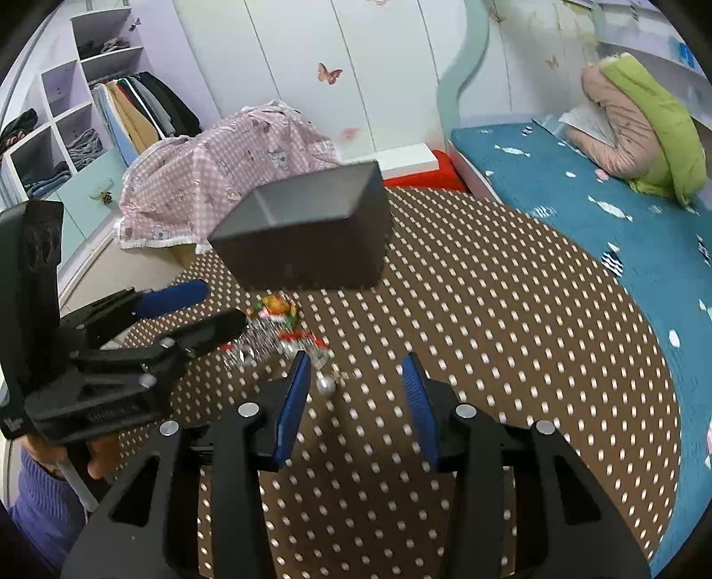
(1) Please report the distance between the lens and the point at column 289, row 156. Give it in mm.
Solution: 1013 millimetres
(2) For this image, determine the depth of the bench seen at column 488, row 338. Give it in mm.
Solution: 157 millimetres
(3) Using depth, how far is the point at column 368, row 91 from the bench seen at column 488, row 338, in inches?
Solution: 54.7 inches
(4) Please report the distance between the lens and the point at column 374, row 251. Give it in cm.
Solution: 20.4 centimetres
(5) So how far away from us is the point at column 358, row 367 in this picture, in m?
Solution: 0.170 metres
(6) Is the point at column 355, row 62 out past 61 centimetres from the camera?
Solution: yes
